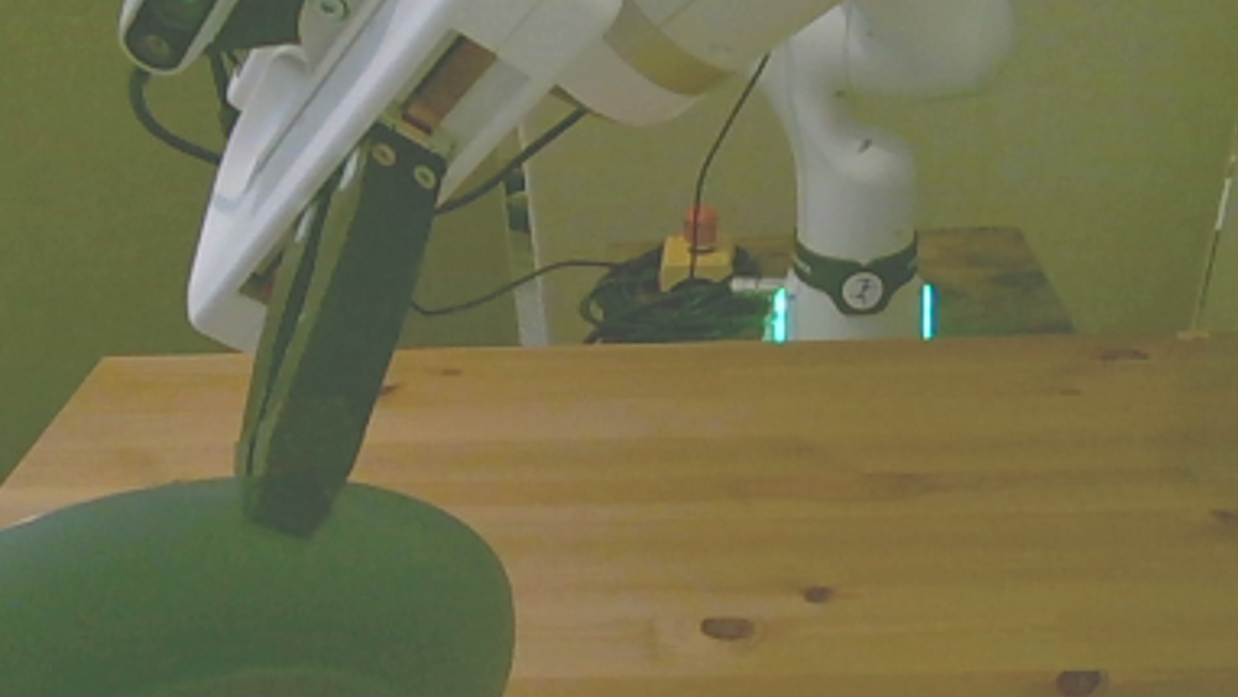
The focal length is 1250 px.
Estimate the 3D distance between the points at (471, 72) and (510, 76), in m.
0.01
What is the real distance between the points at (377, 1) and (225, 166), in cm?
9.6
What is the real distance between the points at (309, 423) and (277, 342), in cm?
3.0
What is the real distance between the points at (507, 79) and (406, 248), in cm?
4.9
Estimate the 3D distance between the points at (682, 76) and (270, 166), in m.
0.16
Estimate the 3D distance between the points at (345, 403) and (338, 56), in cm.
13.0
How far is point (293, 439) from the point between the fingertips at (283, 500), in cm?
1.5
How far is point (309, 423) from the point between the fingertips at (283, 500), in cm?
1.9
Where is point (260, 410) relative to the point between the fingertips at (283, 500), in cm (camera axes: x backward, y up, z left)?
-0.4, 2.1, 0.7
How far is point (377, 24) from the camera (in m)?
0.33
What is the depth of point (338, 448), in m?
0.29
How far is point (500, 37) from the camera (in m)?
0.29
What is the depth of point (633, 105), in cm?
47.2
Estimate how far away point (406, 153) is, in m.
0.32
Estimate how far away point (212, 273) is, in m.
0.38
